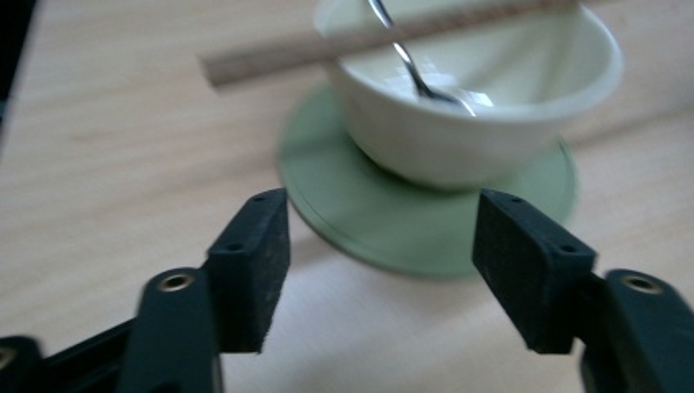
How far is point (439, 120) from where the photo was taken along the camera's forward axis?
0.116 metres

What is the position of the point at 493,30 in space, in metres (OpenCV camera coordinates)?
(0.078, -0.089, 0.188)

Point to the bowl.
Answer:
[491, 105]

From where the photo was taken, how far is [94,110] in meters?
0.217

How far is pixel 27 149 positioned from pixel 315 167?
0.162m

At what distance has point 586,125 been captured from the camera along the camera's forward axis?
0.216 metres

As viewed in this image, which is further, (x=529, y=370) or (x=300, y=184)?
(x=300, y=184)

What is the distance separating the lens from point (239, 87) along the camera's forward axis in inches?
9.19

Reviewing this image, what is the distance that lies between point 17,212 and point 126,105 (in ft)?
0.278

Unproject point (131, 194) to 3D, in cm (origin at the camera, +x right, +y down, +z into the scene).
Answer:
(-10.8, -0.1, 17.7)

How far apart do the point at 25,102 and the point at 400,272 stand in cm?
25.1

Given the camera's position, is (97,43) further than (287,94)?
Yes

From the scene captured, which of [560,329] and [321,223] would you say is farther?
[321,223]

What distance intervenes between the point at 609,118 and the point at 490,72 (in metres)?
0.090

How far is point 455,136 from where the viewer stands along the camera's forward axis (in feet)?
0.397

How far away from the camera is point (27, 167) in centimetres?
18.7

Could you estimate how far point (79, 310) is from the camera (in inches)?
5.52

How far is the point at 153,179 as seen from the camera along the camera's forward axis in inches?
7.23
